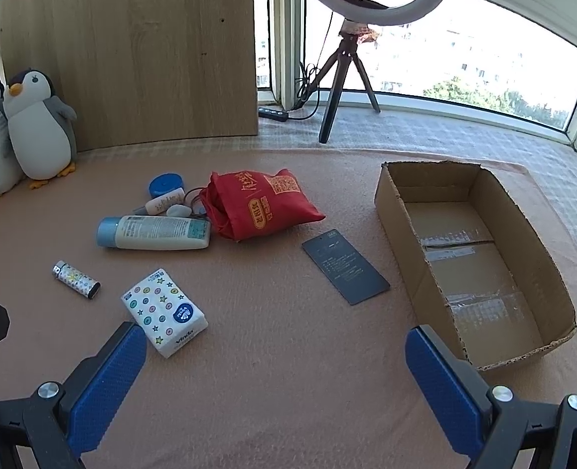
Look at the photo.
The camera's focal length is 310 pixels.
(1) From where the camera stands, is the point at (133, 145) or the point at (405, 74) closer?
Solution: The point at (133, 145)
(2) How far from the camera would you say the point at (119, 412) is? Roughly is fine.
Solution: 21cm
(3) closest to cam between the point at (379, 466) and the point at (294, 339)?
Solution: The point at (379, 466)
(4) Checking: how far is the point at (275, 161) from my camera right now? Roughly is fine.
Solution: 46cm
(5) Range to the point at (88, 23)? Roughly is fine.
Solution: 36cm
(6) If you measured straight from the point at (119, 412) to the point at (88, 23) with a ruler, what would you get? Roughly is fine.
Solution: 59cm
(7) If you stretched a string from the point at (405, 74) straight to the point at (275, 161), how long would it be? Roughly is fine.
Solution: 40cm
